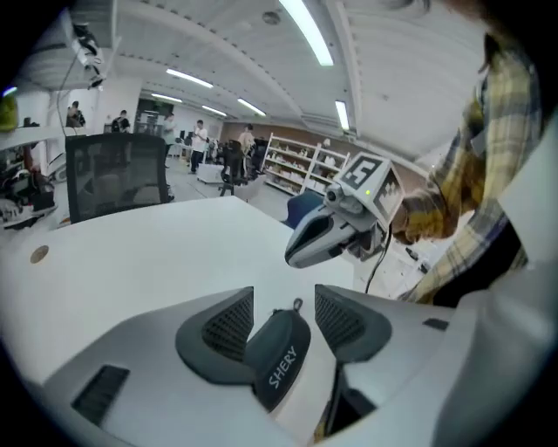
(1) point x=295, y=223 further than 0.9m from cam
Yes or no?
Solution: Yes.
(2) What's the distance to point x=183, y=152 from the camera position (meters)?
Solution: 4.02m.
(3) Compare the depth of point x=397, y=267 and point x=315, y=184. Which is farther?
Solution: Point x=315, y=184.
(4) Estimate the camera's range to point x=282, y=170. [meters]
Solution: 4.64m.
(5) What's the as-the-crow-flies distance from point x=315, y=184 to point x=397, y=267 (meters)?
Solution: 3.27m.
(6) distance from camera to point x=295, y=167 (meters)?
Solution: 4.37m.
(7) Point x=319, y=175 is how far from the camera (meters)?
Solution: 4.12m.
